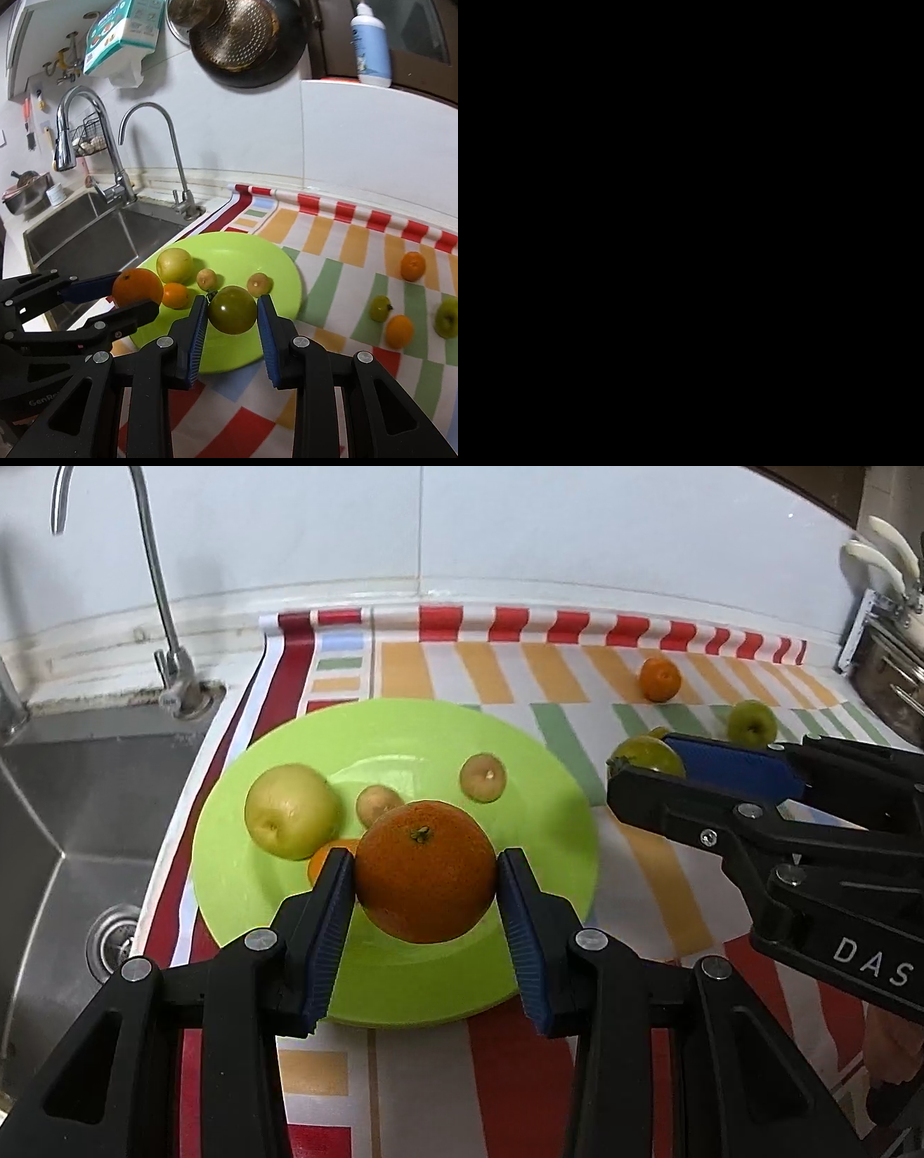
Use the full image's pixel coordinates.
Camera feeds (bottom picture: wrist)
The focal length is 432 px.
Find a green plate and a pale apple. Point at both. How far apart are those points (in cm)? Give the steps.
Green plate: pixel (262, 904), depth ≈ 19.0 cm
Pale apple: pixel (291, 810), depth ≈ 19.9 cm
Gap across the image ≈ 4.9 cm
Depth gap = 19.9 − 19.0 = 0.9 cm
Total distance = √(gap across the image² + depth gap²) = √(4.9² + 0.9²) = 5.0 cm
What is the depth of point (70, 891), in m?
0.395
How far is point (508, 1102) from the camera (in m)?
0.132
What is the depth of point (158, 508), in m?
0.313
